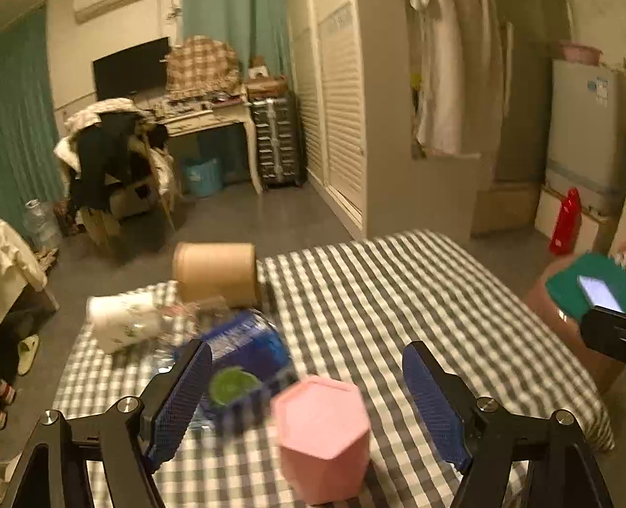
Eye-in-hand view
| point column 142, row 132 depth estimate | 139 centimetres |
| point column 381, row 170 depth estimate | 114 centimetres |
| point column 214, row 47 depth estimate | 188 centimetres |
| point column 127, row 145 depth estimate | 116 centimetres |
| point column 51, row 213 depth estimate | 183 centimetres |
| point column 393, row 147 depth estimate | 111 centimetres |
